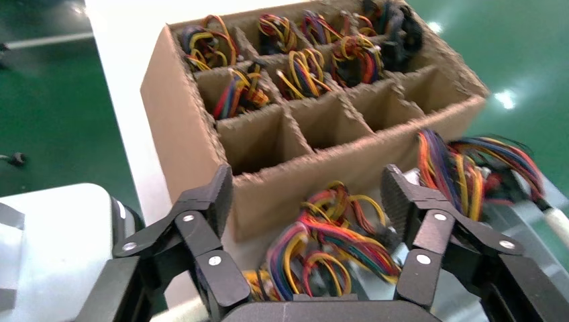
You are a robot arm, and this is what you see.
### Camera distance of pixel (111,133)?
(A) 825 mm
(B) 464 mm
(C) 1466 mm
C

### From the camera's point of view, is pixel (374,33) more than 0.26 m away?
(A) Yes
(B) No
A

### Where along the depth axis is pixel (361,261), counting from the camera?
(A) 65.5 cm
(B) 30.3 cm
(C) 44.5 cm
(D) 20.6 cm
B

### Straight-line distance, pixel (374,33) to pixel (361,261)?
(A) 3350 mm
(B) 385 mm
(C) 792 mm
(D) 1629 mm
B

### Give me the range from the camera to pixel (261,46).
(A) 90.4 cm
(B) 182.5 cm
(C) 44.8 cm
C

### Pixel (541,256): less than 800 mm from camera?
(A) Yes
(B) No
A

